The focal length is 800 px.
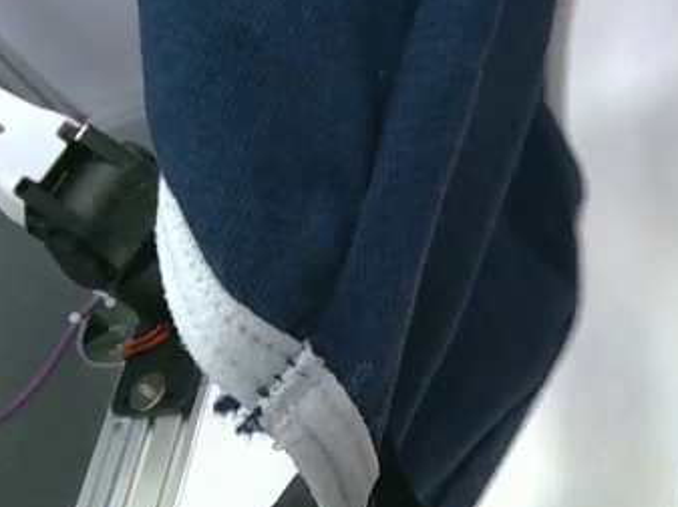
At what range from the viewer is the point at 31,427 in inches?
24.14

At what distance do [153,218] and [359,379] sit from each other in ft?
1.465

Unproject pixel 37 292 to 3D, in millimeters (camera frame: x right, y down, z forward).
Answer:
(-269, 36, 725)

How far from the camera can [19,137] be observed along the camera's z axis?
502mm

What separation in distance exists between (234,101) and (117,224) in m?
0.433

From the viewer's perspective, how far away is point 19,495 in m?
0.572

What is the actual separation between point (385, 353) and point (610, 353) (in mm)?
343

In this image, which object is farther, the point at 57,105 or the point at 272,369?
the point at 57,105

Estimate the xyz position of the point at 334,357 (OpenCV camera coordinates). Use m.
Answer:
(0.000, 0.013, 0.102)

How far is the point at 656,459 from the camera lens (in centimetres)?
36.8

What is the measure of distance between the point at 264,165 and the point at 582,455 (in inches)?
13.22

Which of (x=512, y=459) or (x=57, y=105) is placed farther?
(x=57, y=105)

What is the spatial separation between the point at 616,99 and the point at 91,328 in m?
0.432

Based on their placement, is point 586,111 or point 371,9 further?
point 586,111

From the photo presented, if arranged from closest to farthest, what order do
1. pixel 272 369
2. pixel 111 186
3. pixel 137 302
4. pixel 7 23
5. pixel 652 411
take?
pixel 272 369 < pixel 652 411 < pixel 111 186 < pixel 137 302 < pixel 7 23

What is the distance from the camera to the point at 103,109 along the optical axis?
0.879 m

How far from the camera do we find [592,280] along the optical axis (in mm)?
451

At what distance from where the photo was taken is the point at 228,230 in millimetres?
98

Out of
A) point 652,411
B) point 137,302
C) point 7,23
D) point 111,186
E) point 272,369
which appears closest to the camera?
point 272,369

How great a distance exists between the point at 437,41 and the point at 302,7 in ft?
0.061

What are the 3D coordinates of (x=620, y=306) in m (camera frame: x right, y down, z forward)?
(0.156, 0.029, 0.431)

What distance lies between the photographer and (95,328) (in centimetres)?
64.6

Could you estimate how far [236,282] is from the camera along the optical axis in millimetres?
98
